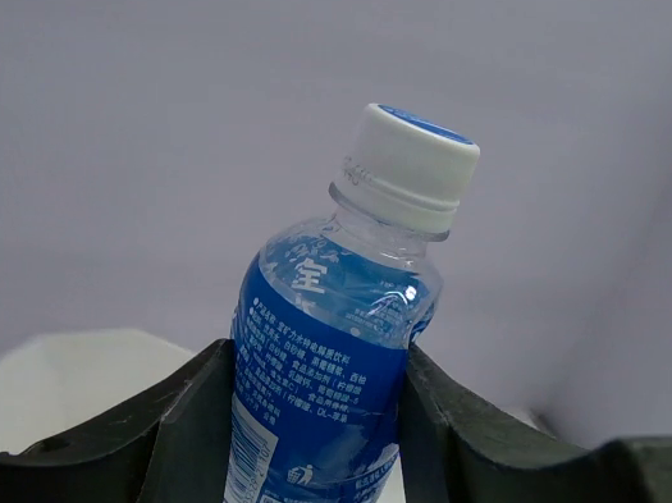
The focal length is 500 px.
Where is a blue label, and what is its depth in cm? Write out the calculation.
Pixel: (312, 457)
Edge pixels: (236, 393), (394, 409)
Size in pixels = √((394 - 236)² + (409 - 393)²) = 159 px
Physical size ≈ 4.1 cm
Depth = focal length · physical size / size in pixels = 500 · 4.1 / 159 = 12.9 cm
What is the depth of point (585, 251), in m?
0.839
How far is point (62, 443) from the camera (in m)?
0.075
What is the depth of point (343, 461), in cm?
13.2
